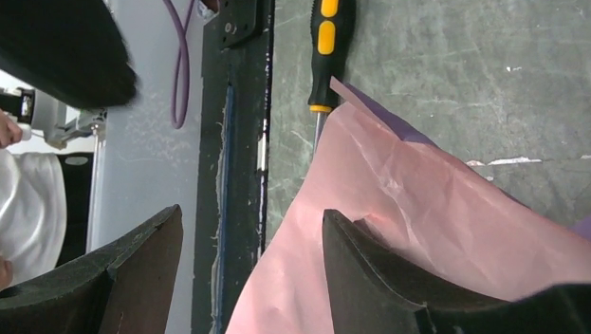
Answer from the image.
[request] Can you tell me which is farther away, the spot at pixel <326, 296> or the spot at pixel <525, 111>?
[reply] the spot at pixel <525, 111>
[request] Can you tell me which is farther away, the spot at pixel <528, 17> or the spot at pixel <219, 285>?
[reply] the spot at pixel <219, 285>
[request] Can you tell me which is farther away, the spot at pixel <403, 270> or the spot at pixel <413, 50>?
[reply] the spot at pixel <413, 50>
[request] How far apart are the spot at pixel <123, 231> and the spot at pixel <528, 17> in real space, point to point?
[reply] Roughly 60 centimetres in a straight line.
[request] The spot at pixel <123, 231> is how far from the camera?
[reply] Approximately 63 centimetres.
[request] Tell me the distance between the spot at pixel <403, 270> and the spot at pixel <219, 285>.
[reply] Estimated: 35 centimetres.
